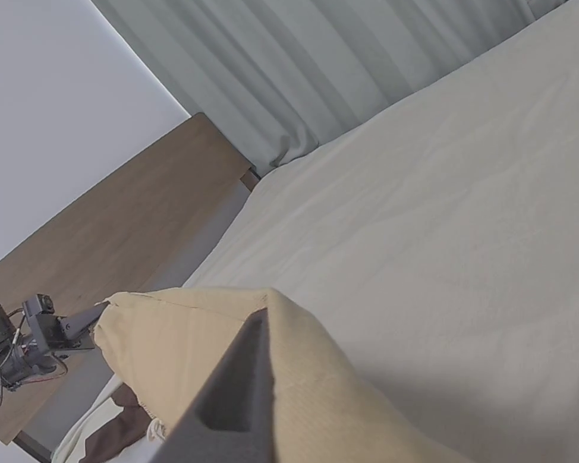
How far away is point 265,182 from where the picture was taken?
56.73 inches

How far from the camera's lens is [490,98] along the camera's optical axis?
61.0cm

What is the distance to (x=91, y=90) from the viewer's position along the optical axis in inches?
44.88

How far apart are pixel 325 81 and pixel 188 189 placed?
740mm

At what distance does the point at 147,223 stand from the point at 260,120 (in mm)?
672

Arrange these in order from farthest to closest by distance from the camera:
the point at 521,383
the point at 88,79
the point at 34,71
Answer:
1. the point at 88,79
2. the point at 34,71
3. the point at 521,383

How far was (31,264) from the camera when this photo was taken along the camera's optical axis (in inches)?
32.44

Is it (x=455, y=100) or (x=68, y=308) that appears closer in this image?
(x=455, y=100)

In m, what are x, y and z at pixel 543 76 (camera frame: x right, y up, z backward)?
(0.556, 0.294, -0.492)

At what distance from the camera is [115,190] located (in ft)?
3.519

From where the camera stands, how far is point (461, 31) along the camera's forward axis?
2.689ft

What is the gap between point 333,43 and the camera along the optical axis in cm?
100.8

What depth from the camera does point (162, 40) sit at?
1.187m

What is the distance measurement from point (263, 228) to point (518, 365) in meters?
0.832

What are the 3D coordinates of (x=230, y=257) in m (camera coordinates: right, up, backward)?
(-0.189, -0.086, -1.010)

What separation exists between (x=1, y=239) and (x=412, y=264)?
4.021 ft

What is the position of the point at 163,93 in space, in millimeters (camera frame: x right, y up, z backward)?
(-656, 684, -1401)

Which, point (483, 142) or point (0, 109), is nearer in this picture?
point (483, 142)

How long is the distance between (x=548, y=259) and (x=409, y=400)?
21.6cm

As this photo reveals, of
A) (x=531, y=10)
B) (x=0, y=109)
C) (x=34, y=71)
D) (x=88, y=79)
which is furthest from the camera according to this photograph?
(x=88, y=79)

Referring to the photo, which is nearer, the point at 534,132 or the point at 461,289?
the point at 461,289

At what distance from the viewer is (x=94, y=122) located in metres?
1.135

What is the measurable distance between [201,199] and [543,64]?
1289mm
